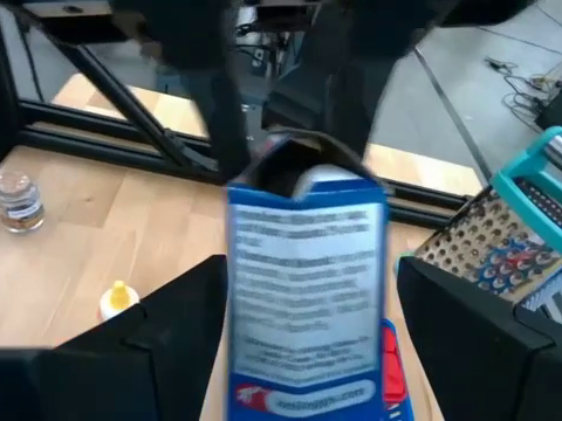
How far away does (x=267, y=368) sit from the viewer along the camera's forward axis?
8.8cm

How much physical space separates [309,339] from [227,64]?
8.1cm

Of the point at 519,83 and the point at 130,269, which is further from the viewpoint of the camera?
the point at 519,83

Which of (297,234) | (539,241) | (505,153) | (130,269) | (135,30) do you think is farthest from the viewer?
(505,153)

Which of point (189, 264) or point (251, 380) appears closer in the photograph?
point (251, 380)

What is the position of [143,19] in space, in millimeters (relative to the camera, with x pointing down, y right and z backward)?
(-55, -40, -109)

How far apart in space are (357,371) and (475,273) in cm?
37.6

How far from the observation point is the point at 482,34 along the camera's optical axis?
4.254m

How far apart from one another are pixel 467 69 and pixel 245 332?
4.191 metres

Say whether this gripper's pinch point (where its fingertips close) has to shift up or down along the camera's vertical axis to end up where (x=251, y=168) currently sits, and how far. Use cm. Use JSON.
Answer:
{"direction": "up", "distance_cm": 2.8}

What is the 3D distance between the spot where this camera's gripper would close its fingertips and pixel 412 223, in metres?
0.519

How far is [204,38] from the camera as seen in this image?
10.8 centimetres

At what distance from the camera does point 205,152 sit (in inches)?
22.20

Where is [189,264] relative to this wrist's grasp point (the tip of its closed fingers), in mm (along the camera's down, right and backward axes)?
(45, -117, -330)

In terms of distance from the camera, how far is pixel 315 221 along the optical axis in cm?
8.3

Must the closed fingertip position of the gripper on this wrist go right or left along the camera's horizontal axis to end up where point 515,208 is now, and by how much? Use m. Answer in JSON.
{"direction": "right", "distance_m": 0.219}

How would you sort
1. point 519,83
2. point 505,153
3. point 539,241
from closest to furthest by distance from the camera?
point 539,241
point 505,153
point 519,83

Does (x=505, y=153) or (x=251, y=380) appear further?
(x=505, y=153)

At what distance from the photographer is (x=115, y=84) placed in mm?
430

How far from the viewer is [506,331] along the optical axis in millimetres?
64

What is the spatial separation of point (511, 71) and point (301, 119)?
425.6cm

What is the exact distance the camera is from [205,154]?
565mm

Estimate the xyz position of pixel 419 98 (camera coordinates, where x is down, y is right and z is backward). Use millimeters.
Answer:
(-861, 1068, -2915)

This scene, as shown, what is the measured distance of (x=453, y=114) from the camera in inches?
113.75

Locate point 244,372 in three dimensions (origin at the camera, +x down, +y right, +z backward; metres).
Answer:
(0.038, -0.009, -0.089)

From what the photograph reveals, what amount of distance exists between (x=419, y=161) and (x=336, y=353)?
0.686m

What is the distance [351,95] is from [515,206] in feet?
1.076
